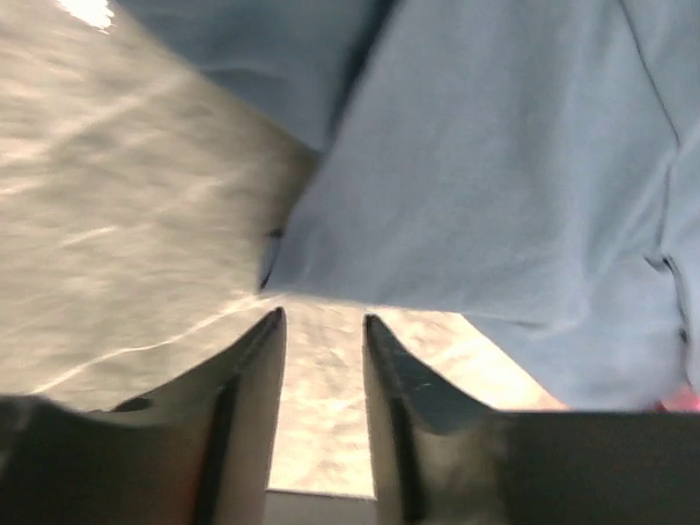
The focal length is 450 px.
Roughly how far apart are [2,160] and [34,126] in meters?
0.016

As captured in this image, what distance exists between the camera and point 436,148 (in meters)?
0.172

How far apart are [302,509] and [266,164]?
38.5 centimetres

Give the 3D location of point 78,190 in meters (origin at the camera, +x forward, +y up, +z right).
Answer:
(0.149, 0.024, -0.091)

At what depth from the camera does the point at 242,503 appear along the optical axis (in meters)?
0.095

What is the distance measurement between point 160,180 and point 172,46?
1.82 inches

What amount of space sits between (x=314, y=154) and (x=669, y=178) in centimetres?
16.4

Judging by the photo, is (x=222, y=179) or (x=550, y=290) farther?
(x=550, y=290)

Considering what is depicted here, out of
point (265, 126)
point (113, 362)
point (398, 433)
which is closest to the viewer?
point (398, 433)

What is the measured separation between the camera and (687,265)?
0.965 ft

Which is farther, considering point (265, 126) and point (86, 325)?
point (86, 325)

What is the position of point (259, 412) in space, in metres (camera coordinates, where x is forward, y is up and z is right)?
(0.112, -0.037, -0.022)

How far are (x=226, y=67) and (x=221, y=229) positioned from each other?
0.064m

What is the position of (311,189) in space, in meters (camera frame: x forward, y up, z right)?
(0.174, 0.028, -0.015)

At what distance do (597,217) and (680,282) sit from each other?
13.5 cm

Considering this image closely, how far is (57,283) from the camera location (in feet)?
0.567

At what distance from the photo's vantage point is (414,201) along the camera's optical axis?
0.181 metres

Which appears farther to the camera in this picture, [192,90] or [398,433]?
[192,90]

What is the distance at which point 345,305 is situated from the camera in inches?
9.24

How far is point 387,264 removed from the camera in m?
0.197

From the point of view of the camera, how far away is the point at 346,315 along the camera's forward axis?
0.790 ft

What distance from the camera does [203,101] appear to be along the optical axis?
0.465ft

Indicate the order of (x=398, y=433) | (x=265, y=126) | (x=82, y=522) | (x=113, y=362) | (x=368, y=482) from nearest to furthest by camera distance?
(x=82, y=522) < (x=398, y=433) < (x=265, y=126) < (x=113, y=362) < (x=368, y=482)
